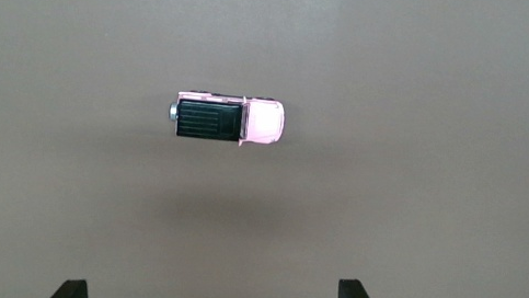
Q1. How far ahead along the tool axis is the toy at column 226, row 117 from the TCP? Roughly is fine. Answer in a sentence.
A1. The forward distance from the fingertips along the gripper's axis to the toy at column 226, row 117 is 12in.

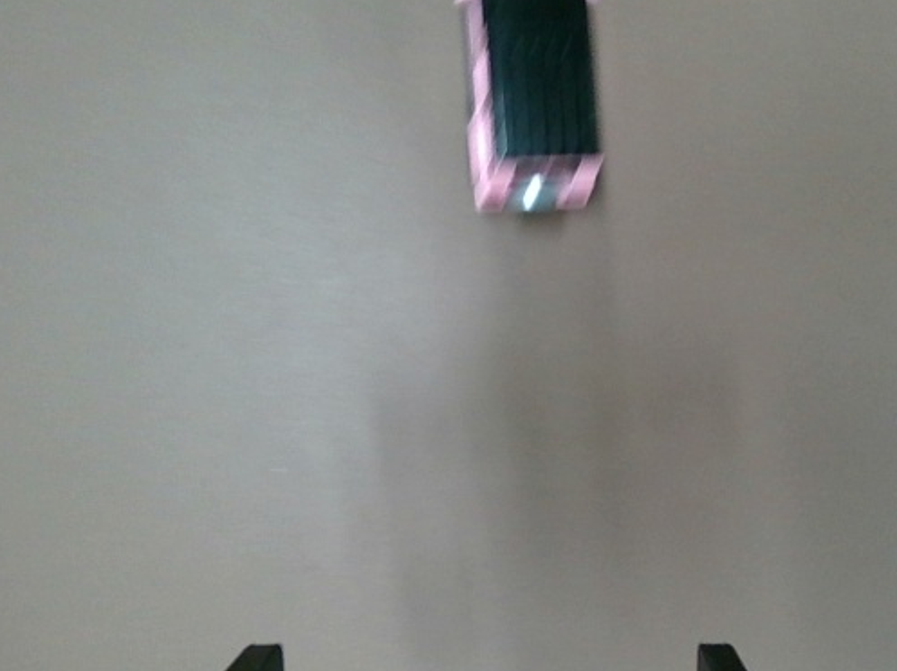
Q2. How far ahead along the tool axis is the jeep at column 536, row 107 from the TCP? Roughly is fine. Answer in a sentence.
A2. The forward distance from the fingertips along the gripper's axis to the jeep at column 536, row 107 is 5in.

